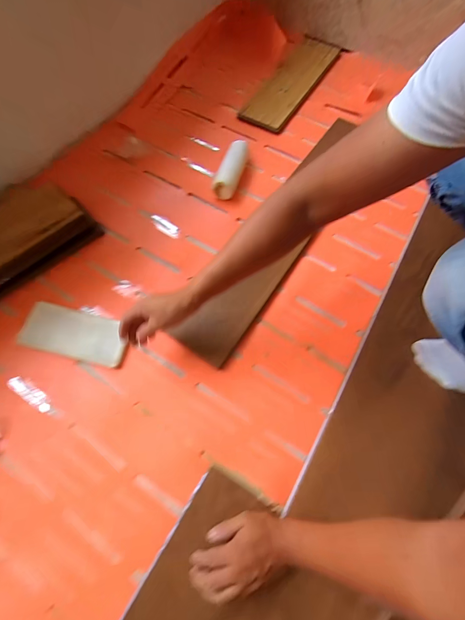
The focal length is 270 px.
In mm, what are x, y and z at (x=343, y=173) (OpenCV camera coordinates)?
(135, -166, 323)

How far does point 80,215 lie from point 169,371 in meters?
0.43

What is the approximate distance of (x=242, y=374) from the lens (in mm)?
583

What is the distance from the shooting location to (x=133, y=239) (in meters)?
0.69

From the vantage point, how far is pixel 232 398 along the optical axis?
0.56 m

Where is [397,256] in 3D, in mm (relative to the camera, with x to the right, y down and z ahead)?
(457, -147, 738)

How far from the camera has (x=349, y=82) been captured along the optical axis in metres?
0.89

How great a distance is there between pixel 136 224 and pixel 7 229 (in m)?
0.27

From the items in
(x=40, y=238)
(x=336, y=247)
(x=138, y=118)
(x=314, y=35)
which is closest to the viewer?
(x=40, y=238)

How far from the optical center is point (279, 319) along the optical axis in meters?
0.62

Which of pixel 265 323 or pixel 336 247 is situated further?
pixel 336 247

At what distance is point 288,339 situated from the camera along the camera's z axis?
0.60 metres

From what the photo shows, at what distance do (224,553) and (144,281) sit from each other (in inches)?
22.27

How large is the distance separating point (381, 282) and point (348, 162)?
553 millimetres

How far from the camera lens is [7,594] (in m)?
0.42

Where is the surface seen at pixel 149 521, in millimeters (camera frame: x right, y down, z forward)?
(-145, 372, 467)

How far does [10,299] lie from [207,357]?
47.4 cm

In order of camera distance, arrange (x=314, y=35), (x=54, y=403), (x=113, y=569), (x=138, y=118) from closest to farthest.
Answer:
(x=113, y=569) → (x=54, y=403) → (x=138, y=118) → (x=314, y=35)

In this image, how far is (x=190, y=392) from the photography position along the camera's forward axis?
0.56m

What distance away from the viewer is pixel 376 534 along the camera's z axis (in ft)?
1.02

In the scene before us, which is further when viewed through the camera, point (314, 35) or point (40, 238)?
point (314, 35)

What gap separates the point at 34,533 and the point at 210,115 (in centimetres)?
111.7

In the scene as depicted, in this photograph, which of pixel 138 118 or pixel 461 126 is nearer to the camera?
pixel 461 126
